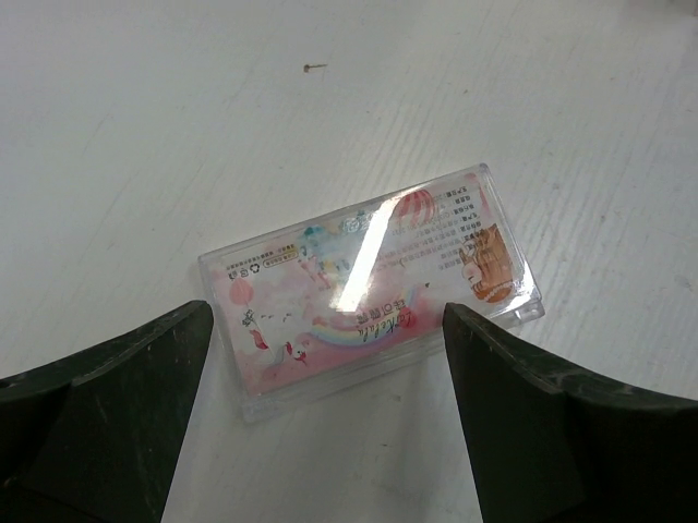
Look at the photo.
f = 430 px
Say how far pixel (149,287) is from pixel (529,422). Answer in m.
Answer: About 0.14 m
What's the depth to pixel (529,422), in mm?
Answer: About 82 mm
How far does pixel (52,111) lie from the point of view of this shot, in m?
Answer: About 0.18 m
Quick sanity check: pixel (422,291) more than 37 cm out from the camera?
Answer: No
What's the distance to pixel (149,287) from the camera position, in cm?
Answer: About 17 cm
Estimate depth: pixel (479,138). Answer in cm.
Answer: About 18 cm
